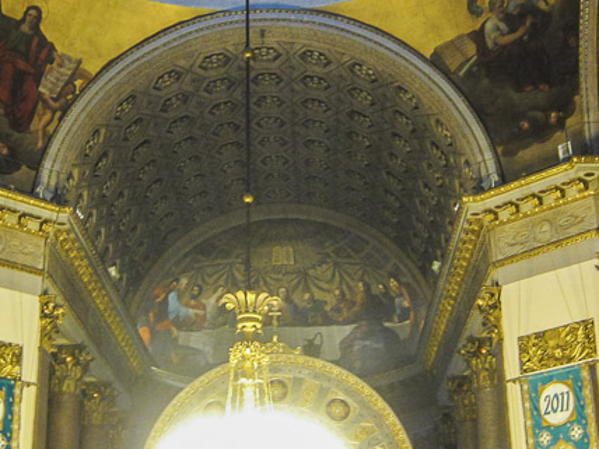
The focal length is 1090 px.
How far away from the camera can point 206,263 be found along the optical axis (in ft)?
84.9

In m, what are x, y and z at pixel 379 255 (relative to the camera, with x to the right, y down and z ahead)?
(1.87, 0.72, 25.64)

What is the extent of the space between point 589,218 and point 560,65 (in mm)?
2524

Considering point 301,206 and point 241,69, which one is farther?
point 301,206

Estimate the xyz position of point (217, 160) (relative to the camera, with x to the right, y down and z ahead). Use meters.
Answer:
(-1.69, -1.32, 22.39)

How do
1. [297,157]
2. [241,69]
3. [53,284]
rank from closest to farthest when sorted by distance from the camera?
[53,284], [241,69], [297,157]

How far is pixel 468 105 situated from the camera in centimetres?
1685

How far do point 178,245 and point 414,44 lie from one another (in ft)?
32.1

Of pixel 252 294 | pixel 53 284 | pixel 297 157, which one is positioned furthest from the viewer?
pixel 297 157

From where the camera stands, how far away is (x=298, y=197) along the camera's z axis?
992 inches

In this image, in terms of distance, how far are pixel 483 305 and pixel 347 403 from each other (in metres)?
3.71

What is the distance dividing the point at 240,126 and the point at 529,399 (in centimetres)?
889

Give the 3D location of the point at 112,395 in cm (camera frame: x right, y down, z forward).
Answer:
(-376, 344, 2176)

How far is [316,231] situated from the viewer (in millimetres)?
26264

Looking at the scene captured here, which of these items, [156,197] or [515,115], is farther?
[156,197]

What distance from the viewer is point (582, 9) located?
15.2 m

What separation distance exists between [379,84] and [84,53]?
5.01 meters

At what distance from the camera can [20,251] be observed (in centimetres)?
1536

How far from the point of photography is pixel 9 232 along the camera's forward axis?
15294 mm

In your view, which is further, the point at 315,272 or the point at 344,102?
the point at 315,272

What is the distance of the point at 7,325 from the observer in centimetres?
1483

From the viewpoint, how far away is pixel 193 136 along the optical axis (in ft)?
68.3

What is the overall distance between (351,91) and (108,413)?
8.65 meters
